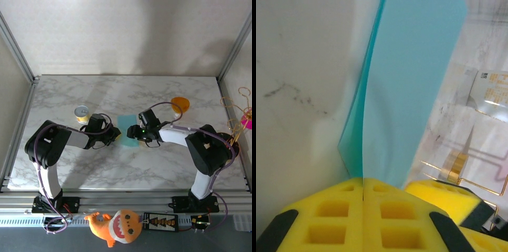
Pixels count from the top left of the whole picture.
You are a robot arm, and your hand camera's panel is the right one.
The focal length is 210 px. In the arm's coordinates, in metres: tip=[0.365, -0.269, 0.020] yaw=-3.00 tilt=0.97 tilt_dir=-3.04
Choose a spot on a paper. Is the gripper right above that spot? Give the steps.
Paper: at (414, 78)
Going straight down, the gripper lands at: (350, 181)
Error right in the image ≈ 0.062 m
Error up in the image ≈ 0.034 m
Image right, in the arm's axes = (cos(yaw), sin(yaw)) = (cos(-3.00), sin(-3.00)) = (-0.990, -0.141)
Image up, in the arm's axes = (-sin(yaw), cos(yaw)) = (0.141, -0.990)
Move = error right * image right + error up * image up = 0.062 * (-0.990, -0.141) + 0.034 * (0.141, -0.990) = (-0.057, -0.042) m
Goal = tip + move = (0.365, -0.269) + (-0.057, -0.042) = (0.308, -0.311) m
Length of the move = sqrt((-0.057)^2 + (-0.042)^2) = 0.071 m
Lined up (within 0.02 m)? 0.071 >= 0.02, so no
